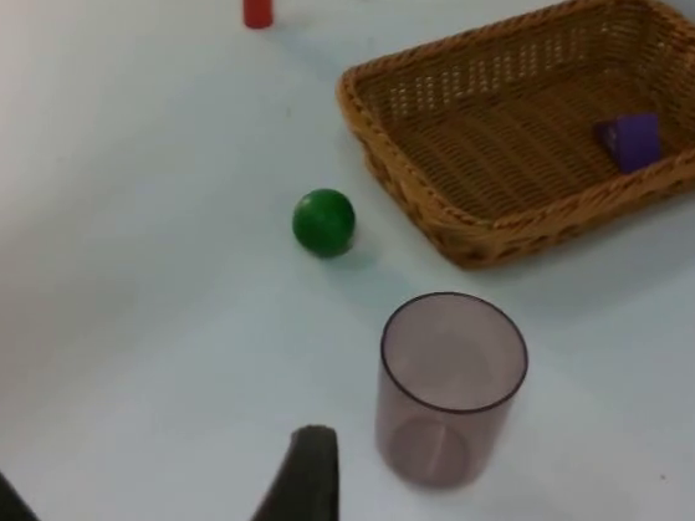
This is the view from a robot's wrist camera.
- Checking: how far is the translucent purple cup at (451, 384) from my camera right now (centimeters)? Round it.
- Roughly 41 cm from the viewpoint.
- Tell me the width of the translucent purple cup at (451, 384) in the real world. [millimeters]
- It measures about 63 mm.
